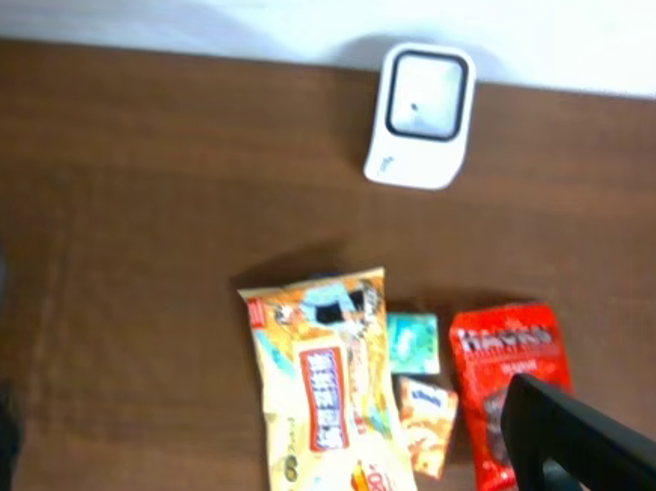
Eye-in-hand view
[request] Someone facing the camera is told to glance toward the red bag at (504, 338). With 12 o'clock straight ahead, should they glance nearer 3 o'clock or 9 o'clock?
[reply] 9 o'clock
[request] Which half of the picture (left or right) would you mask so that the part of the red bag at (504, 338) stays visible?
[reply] left
